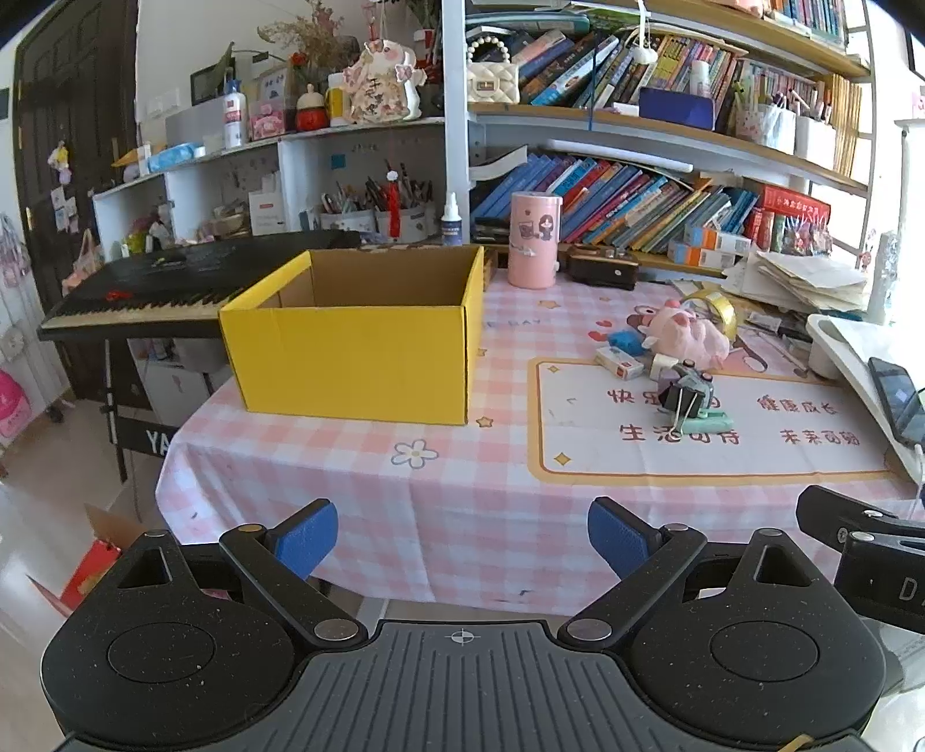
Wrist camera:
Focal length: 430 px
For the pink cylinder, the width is 8.2 cm.
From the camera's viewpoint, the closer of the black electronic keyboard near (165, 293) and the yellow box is the yellow box.
